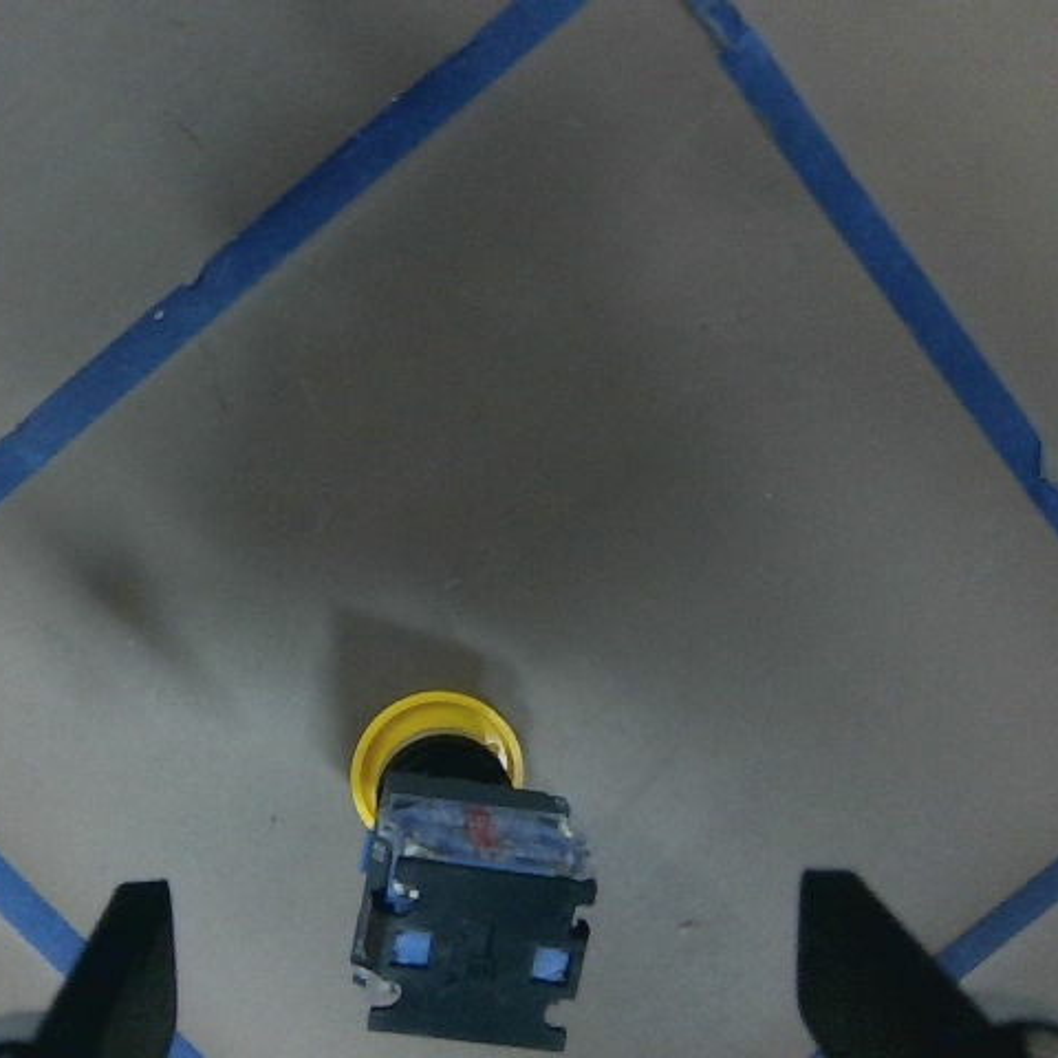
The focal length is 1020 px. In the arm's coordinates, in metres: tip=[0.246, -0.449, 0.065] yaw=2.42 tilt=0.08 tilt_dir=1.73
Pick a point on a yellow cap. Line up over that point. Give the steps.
Yellow cap: pixel (424, 715)
Spot straight below the gripper: (477, 898)
Error right in the picture ~ -0.003 m
Error up in the picture ~ 0.008 m
Picture right, in the arm's axes = (cos(yaw), sin(yaw)) = (cos(2.42), sin(2.42)) = (-0.751, 0.661)
Picture up, in the arm's axes = (-sin(yaw), cos(yaw)) = (-0.661, -0.751)
Move = error right * picture right + error up * picture up = -0.003 * (-0.751, 0.661) + 0.008 * (-0.661, -0.751) = (-0.003, -0.008) m
Goal = tip + move = (0.246, -0.449) + (-0.003, -0.008) = (0.243, -0.457) m
Length of the move = sqrt((-0.003)**2 + (-0.008)**2) = 0.009 m
Lined up before moving (within 0.02 m)? 0.009 < 0.02, so yes
